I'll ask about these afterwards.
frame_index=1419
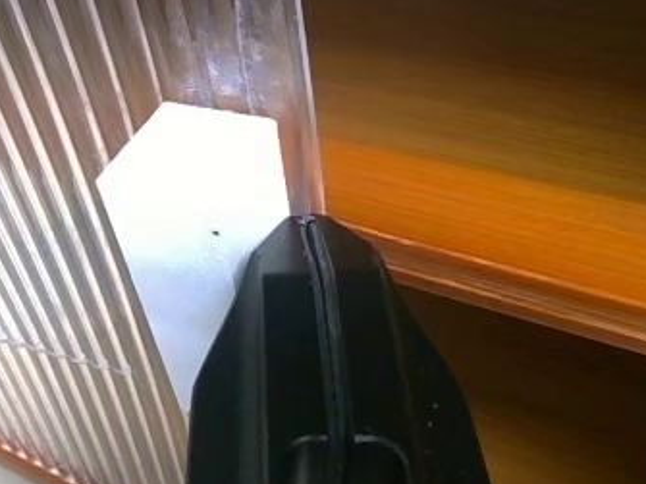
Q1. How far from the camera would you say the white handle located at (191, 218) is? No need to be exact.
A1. Depth: 103 millimeters.

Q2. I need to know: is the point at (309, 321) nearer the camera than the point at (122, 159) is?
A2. yes

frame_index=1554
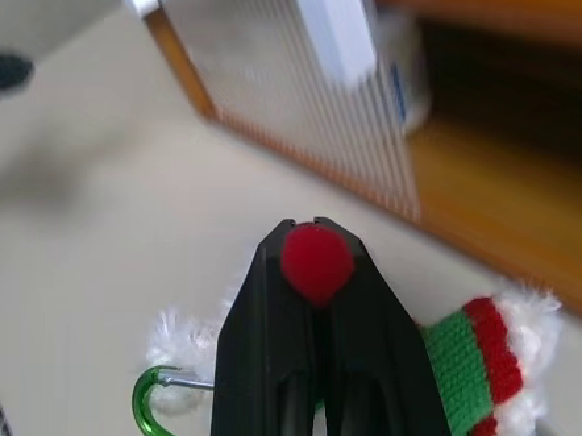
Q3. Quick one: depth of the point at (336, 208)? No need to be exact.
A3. Estimated at 379 millimeters.

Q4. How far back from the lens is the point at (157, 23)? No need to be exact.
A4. 409 millimeters or so.

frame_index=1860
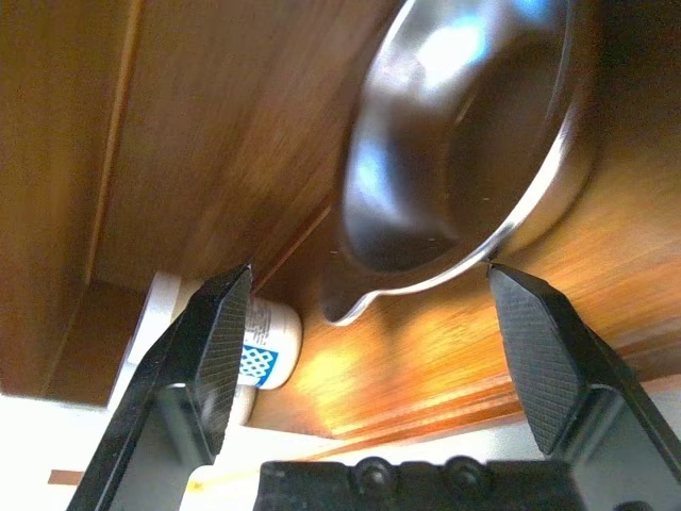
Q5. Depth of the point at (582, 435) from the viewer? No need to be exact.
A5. 73 millimeters, roughly.

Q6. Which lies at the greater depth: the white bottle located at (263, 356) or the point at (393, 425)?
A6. The white bottle located at (263, 356) is deeper.

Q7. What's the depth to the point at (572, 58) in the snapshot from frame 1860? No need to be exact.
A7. 96 millimeters or so.

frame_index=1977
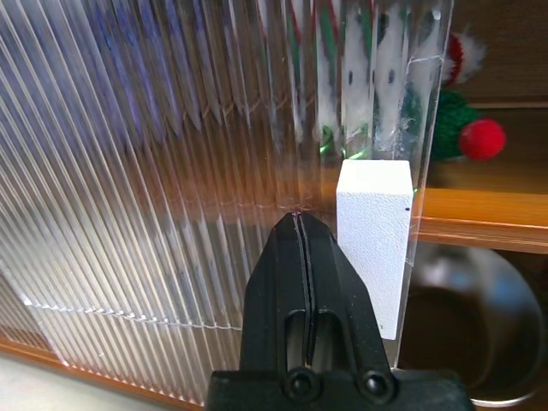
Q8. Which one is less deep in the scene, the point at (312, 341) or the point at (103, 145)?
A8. The point at (312, 341) is in front.

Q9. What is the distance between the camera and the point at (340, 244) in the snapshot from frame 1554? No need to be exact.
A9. 87 millimeters.

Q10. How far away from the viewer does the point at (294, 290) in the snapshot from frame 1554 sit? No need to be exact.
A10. Looks like 81 millimeters.

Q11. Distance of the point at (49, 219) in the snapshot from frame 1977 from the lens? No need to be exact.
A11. Somewhere near 191 millimeters.

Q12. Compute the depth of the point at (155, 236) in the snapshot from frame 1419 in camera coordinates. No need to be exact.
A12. It's roughly 108 millimeters from the lens.

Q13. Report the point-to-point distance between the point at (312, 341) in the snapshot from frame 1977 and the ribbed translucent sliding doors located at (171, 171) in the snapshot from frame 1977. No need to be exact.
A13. About 91 millimeters.

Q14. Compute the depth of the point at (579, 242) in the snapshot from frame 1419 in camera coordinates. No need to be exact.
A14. Roughly 270 millimeters from the viewpoint.

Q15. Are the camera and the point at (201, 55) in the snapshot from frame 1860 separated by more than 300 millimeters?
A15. no

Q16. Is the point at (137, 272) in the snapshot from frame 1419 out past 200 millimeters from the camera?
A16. no

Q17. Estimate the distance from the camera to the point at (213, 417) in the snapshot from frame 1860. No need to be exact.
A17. Around 78 millimeters.

